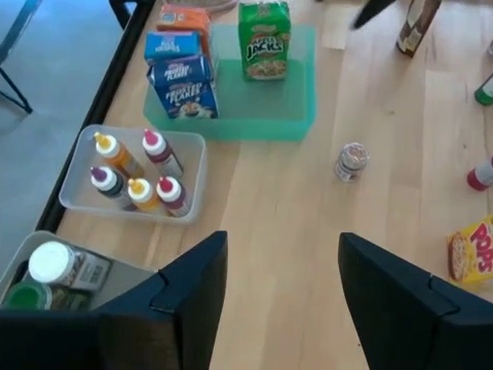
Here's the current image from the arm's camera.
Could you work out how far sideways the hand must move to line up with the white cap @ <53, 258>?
23.2 cm to the left.
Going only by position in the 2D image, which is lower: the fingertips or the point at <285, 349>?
The point at <285, 349>.
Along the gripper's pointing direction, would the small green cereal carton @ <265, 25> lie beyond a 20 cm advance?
Yes.
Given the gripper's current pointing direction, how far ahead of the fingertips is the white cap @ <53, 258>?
22.3 cm.
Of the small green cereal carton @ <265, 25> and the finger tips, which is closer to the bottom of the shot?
The finger tips.
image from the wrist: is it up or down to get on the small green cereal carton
Up.
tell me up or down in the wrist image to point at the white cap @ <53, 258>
Down.
